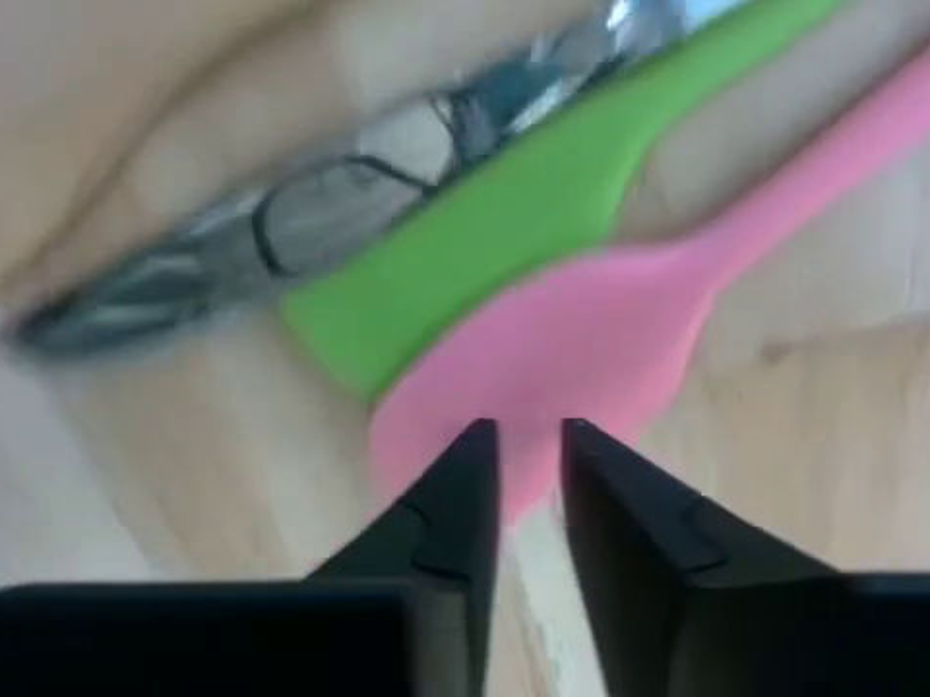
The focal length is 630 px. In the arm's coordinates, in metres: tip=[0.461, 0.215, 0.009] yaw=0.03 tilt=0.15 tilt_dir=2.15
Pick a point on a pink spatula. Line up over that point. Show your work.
Pink spatula: at (564, 349)
Where the gripper would land: (544, 441)
Error right in the image ~ 0.004 m
Error up in the image ~ 0.018 m
Image right, in the arm's axes = (cos(yaw), sin(yaw)) = (cos(0.03), sin(0.03)) = (1.000, 0.030)
Image up, in the arm's axes = (-sin(yaw), cos(yaw)) = (-0.030, 1.000)
Move = error right * image right + error up * image up = 0.004 * (1.000, 0.030) + 0.018 * (-0.030, 1.000) = (0.003, 0.018) m
Target = tip + move = (0.461, 0.215) + (0.003, 0.018) = (0.464, 0.233) m
Distance to move = sqrt(0.003**2 + 0.018**2) = 0.018 m
Lined up before the move (within 0.02 m)? 0.018 < 0.02, so yes
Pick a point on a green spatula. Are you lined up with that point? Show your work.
Green spatula: at (504, 213)
Where the gripper would land: (544, 441)
Error right in the image ~ -0.007 m
Error up in the image ~ 0.041 m
Image right, in the arm's axes = (cos(yaw), sin(yaw)) = (cos(0.03), sin(0.03)) = (1.000, 0.030)
Image up, in the arm's axes = (-sin(yaw), cos(yaw)) = (-0.030, 1.000)
Move = error right * image right + error up * image up = -0.007 * (1.000, 0.030) + 0.041 * (-0.030, 1.000) = (-0.008, 0.041) m
Target = tip + move = (0.461, 0.215) + (-0.008, 0.041) = (0.453, 0.256) m
Distance to move = sqrt((-0.008)**2 + 0.041**2) = 0.042 m
Lined up (within 0.02 m)? 0.042 >= 0.02, so no
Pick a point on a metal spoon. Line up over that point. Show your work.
Metal spoon: at (310, 213)
Where the gripper would land: (544, 441)
Error right in the image ~ -0.041 m
Error up in the image ~ 0.040 m
Image right, in the arm's axes = (cos(yaw), sin(yaw)) = (cos(0.03), sin(0.03)) = (1.000, 0.030)
Image up, in the arm's axes = (-sin(yaw), cos(yaw)) = (-0.030, 1.000)
Move = error right * image right + error up * image up = -0.041 * (1.000, 0.030) + 0.040 * (-0.030, 1.000) = (-0.042, 0.039) m
Target = tip + move = (0.461, 0.215) + (-0.042, 0.039) = (0.419, 0.254) m
Distance to move = sqrt((-0.042)**2 + 0.039**2) = 0.057 m
Lined up before the move (within 0.02 m)? 0.057 >= 0.02, so no
